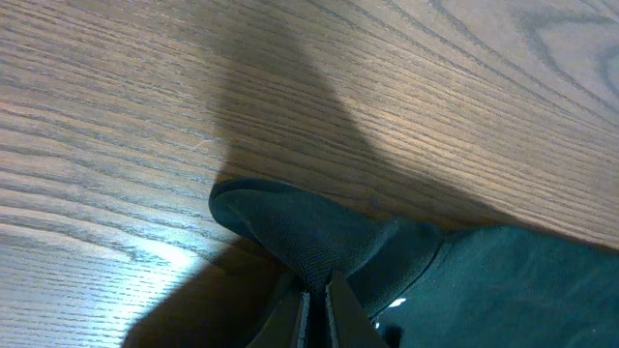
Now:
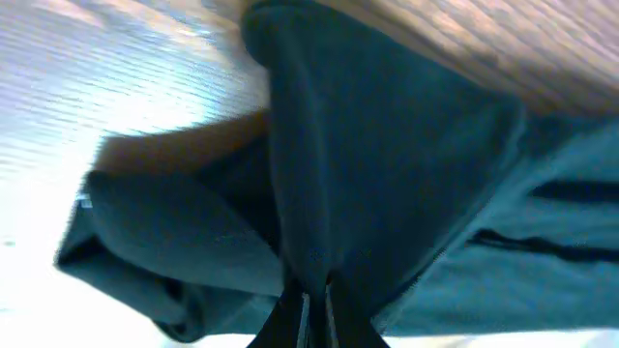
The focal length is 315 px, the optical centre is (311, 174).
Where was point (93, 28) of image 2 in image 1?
[122, 262]
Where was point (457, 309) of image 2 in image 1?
out of view
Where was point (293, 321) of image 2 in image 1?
on the gripper
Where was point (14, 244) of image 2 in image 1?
out of view
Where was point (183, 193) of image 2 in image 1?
out of view
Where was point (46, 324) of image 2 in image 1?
out of view
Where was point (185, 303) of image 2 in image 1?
out of view
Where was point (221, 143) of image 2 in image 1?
[216, 334]
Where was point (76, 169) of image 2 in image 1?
out of view
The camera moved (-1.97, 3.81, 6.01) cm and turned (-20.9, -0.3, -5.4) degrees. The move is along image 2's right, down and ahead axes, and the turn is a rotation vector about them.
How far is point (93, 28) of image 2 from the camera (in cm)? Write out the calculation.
Same point in image 1: (122, 262)
Lens distortion: small
Corrected for the turn = (122, 262) rotated by (20.9, 0.3, 5.4) degrees = (127, 127)
Disparity in y = 127 - 28 = 99 px
Pixels from centre = 127 - 174 = -47 px
Depth = (focal length · move down - pixels from centre · move ahead) / disparity = (315 · 3.81 - (-47) · 6.01) / 99 = (1200.15 - (-282.47)) / 99 = 1482.62 / 99 = 15.0 cm
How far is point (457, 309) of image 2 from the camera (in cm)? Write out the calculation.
Same point in image 1: out of view, so can't triangulate
Depth by eye ≈ 29.0 cm
